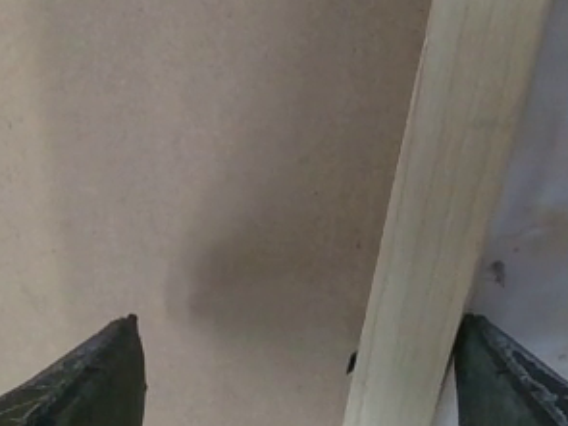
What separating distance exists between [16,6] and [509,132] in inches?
3.68

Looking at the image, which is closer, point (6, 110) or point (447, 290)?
point (447, 290)

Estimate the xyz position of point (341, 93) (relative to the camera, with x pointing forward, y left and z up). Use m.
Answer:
(0.140, -0.010, 0.020)

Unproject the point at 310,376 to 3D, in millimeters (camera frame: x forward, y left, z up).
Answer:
(164, -6, -32)

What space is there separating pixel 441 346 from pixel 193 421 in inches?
2.48

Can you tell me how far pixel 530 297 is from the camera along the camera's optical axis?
0.142m

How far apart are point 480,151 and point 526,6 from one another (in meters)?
0.023

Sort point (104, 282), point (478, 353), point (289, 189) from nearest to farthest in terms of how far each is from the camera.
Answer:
point (478, 353)
point (289, 189)
point (104, 282)

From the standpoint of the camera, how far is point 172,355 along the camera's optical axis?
17.5cm

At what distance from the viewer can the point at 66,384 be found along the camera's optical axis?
11.0 cm

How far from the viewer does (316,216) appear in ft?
0.492

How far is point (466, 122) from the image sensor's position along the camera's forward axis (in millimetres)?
129

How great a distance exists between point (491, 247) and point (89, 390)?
70mm

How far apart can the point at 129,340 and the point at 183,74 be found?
0.048 metres

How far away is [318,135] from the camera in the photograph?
14.4 centimetres

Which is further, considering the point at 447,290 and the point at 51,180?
the point at 51,180

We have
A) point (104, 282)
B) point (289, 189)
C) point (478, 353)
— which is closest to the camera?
point (478, 353)

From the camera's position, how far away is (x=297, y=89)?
0.143m

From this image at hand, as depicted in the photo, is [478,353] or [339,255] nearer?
[478,353]

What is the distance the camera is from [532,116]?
0.428ft

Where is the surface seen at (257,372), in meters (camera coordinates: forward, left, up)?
(0.168, 0.005, -0.032)

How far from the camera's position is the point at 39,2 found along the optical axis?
0.510 feet
